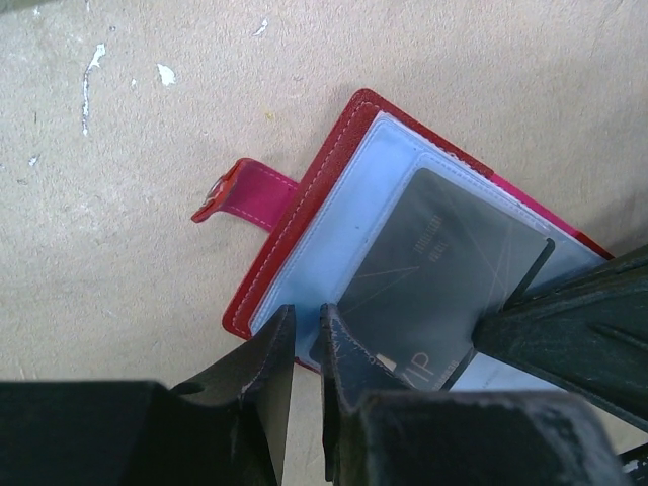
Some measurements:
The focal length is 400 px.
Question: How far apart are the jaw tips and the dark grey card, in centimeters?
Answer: 5.8

